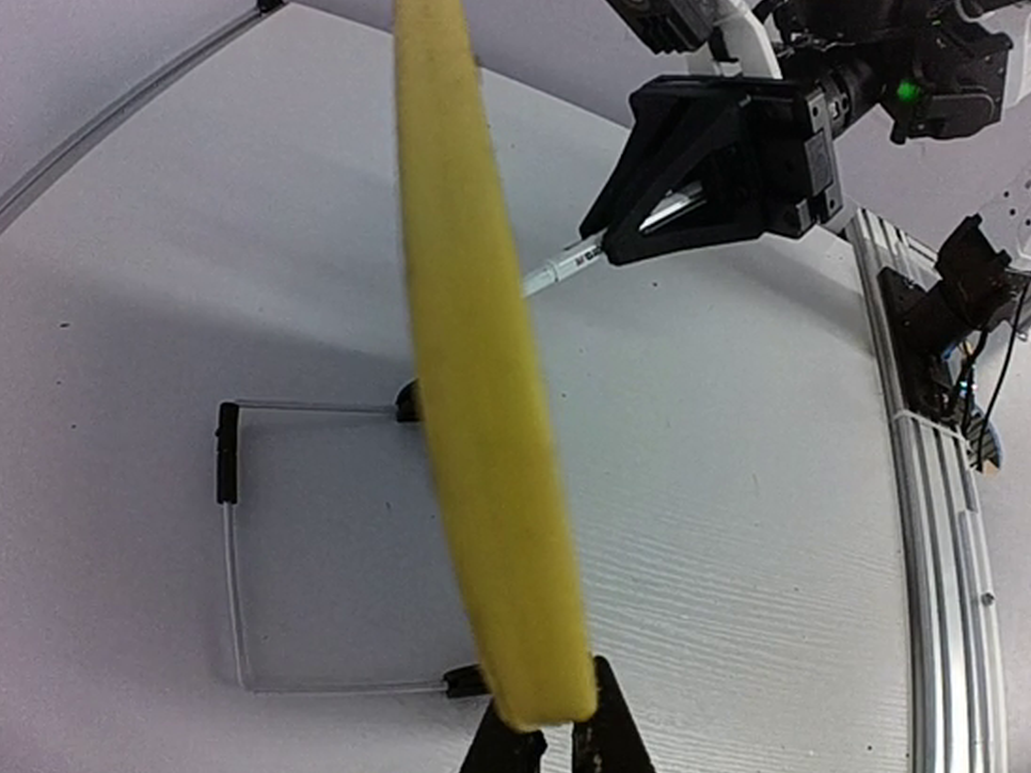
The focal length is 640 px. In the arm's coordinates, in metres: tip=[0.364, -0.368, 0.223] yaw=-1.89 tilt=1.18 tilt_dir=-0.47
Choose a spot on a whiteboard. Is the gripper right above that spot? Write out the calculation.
Whiteboard: at (335, 553)
Spot straight below the gripper: (405, 757)
Error right in the picture ≈ -0.046 m
Error up in the picture ≈ 0.097 m
Picture right, in the arm's axes = (cos(yaw), sin(yaw)) = (cos(-1.89), sin(-1.89)) = (-0.314, -0.949)
Picture up, in the arm's axes = (-sin(yaw), cos(yaw)) = (0.949, -0.314)
Move = error right × picture right + error up × picture up = -0.046 × (-0.314, -0.949) + 0.097 × (0.949, -0.314) = (0.106, 0.013) m
New position = tip + move = (0.364, -0.368) + (0.106, 0.013) = (0.470, -0.355) m
Distance to move = √(0.106² + 0.013²) = 0.107 m
Lined up (within 0.02 m)? 0.107 ≥ 0.02, so no
